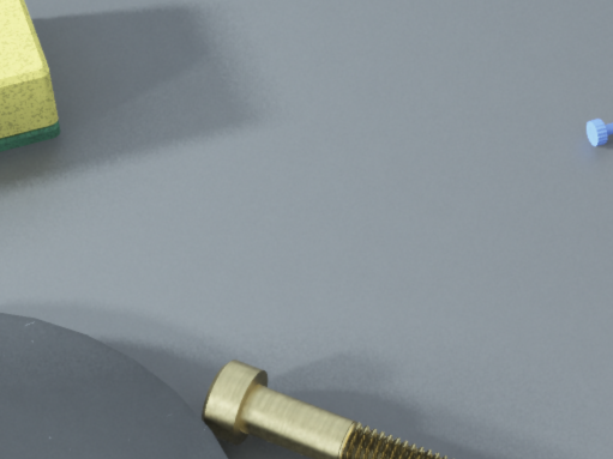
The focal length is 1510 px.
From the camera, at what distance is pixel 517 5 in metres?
0.61

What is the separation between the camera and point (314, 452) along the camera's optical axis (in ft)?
1.51

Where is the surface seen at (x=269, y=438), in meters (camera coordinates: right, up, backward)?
(-0.011, -0.064, -0.464)

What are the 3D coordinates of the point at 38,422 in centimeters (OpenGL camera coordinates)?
(-8.3, -6.0, -47.3)

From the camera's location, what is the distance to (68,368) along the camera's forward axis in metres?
0.48

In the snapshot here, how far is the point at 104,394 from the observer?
473mm

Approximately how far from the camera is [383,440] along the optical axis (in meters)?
0.46

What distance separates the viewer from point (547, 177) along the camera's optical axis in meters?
0.55

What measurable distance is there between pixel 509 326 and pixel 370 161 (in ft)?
0.29

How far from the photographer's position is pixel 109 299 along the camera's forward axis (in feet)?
1.69

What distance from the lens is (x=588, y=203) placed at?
543 millimetres
